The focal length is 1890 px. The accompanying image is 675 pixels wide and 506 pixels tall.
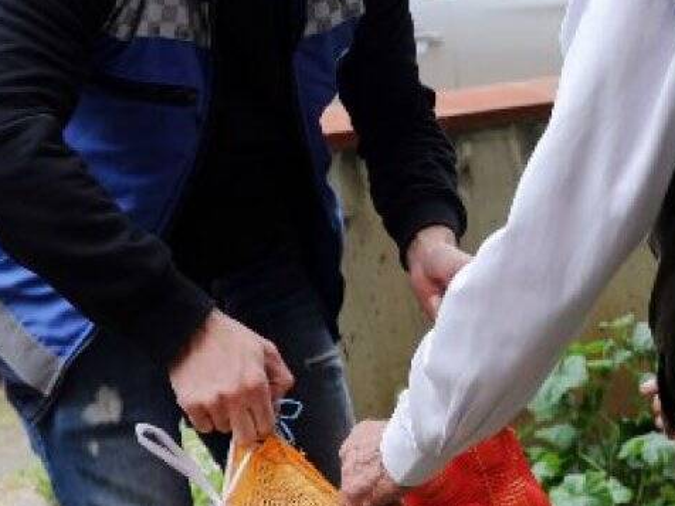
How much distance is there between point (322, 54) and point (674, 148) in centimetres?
96

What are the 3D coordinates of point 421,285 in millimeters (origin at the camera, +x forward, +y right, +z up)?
(2755, 123, -48)

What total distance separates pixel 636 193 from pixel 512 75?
7730 millimetres

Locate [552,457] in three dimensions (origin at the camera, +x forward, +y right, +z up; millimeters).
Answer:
(4026, 460, -438)

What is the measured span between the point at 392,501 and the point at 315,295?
0.68 meters

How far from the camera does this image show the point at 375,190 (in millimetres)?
2878

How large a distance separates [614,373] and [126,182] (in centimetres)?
220

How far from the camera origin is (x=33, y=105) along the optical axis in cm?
225

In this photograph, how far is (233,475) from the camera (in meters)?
2.42

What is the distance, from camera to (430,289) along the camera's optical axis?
2.73m

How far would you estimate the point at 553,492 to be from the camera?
3.77 m

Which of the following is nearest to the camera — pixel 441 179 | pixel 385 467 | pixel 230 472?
pixel 385 467

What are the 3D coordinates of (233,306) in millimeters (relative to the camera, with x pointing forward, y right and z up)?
(2642, -144, -75)

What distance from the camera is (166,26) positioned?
2.40 metres

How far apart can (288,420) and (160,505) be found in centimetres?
27

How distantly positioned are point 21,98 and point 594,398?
2154 millimetres

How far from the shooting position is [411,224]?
282cm

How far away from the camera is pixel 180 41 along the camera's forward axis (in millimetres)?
2409

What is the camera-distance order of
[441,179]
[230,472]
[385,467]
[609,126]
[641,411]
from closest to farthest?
[609,126], [385,467], [230,472], [441,179], [641,411]

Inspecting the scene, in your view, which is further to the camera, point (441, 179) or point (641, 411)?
point (641, 411)

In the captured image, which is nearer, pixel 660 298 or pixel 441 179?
pixel 660 298

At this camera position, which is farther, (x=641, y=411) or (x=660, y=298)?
(x=641, y=411)

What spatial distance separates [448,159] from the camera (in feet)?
9.61
